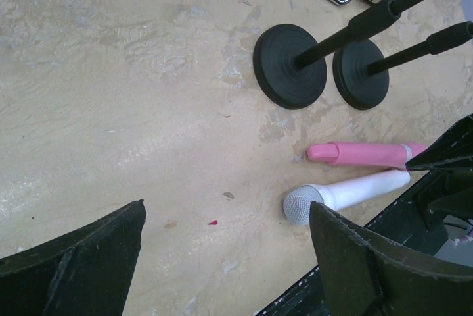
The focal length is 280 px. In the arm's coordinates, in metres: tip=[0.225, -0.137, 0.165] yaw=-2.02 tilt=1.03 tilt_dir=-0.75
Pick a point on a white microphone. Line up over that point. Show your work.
White microphone: pixel (341, 194)
Spot straight below the gripper: (164, 200)
Gap right in the image ≈ 0.208 m
Gap up in the image ≈ 0.006 m
Image right, in the arm's axes = (cos(yaw), sin(yaw)) = (cos(-2.02), sin(-2.02)) = (-0.434, -0.901)
Image up, in the arm's axes = (-sin(yaw), cos(yaw)) = (0.901, -0.434)
Move = gap right × image right + gap up × image up = 0.208 × (-0.434, -0.901) + 0.006 × (0.901, -0.434) = (-0.085, -0.190) m
Target = tip + move = (0.225, -0.137) + (-0.085, -0.190) = (0.140, -0.327) m
Distance to move = √((-0.085)² + (-0.190)²) = 0.208 m
Already lined up (within 0.02 m)? 0.208 ≥ 0.02, so no
